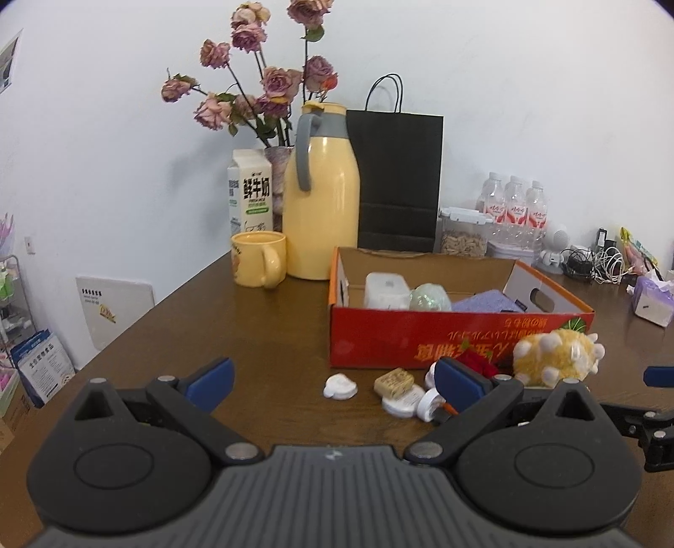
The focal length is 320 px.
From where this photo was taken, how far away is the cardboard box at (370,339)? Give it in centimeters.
30.0 centimeters, roughly.
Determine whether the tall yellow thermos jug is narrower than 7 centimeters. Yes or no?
No.
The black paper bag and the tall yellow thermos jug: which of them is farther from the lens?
The black paper bag sits farther back.
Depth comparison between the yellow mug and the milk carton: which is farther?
The milk carton is further.
